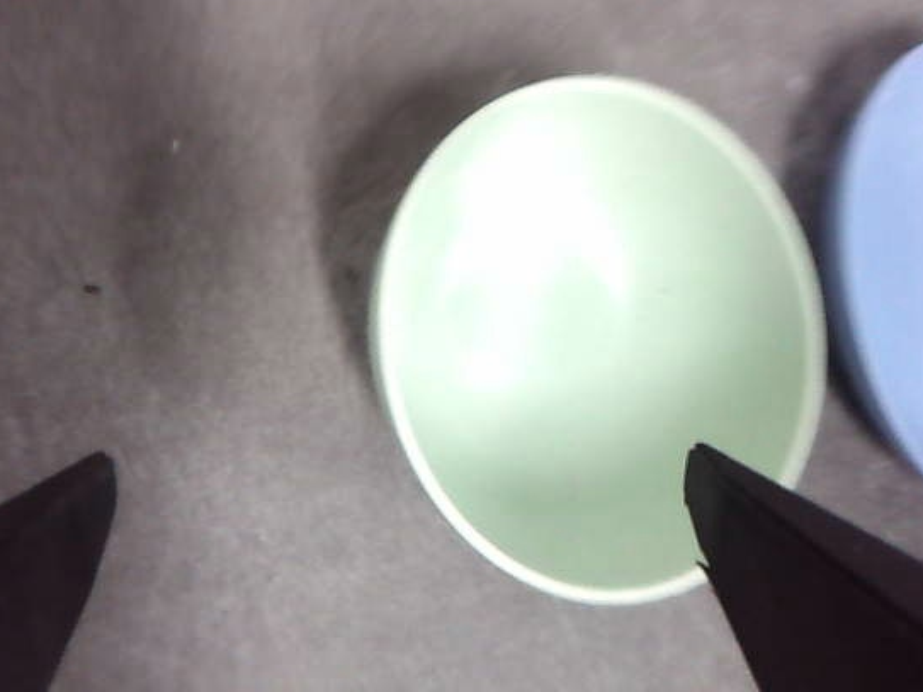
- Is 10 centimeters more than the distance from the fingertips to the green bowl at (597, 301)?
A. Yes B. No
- B
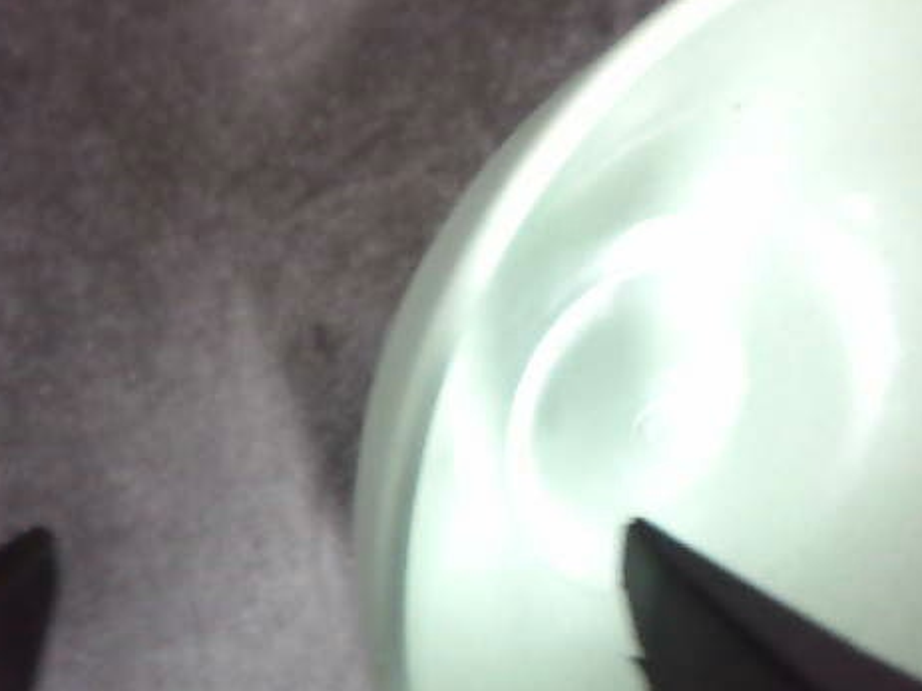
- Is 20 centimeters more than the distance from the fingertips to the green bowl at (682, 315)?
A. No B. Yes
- B
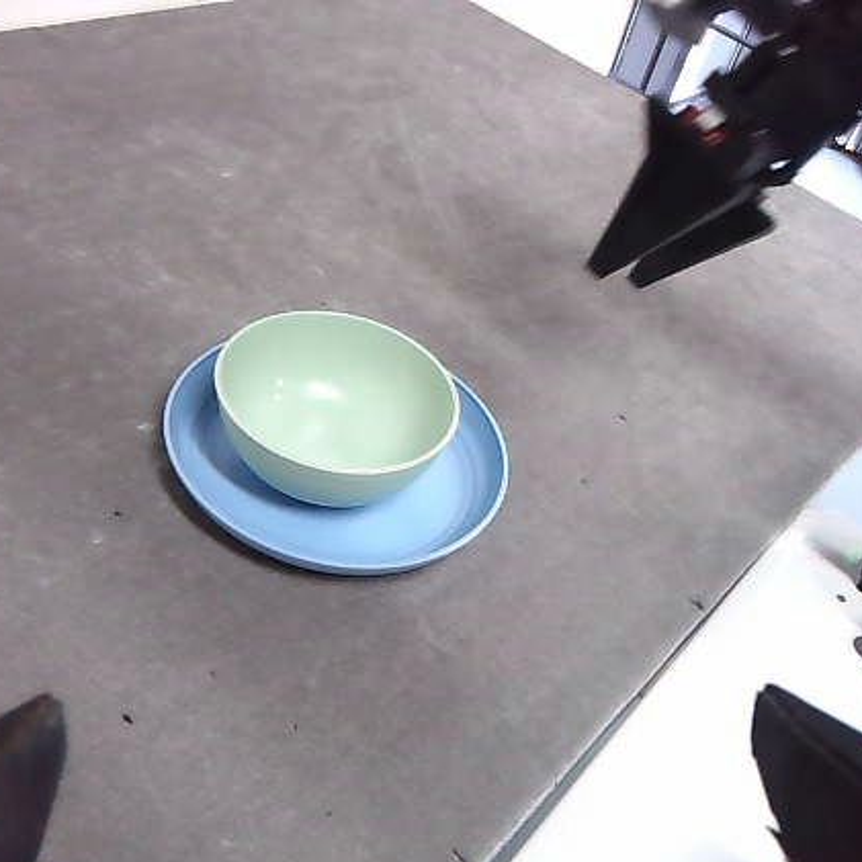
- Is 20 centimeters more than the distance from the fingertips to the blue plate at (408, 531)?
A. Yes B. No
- B
